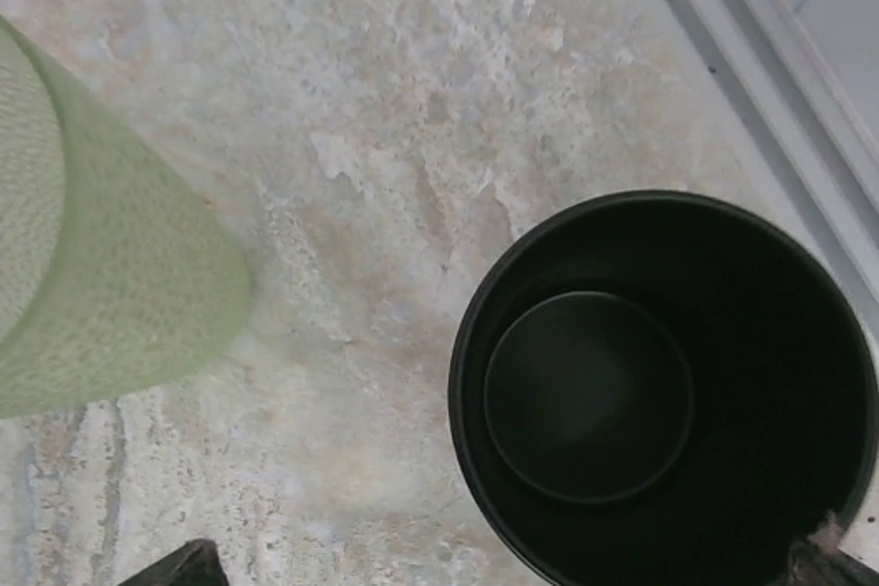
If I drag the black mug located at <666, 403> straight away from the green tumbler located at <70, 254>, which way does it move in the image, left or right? Right
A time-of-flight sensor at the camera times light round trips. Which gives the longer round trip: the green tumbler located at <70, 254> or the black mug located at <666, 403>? The black mug
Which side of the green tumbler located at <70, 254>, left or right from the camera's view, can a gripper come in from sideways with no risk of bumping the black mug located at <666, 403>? Left
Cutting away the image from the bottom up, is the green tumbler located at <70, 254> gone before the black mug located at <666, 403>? No
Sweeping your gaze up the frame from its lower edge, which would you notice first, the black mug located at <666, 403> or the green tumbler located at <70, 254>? The black mug
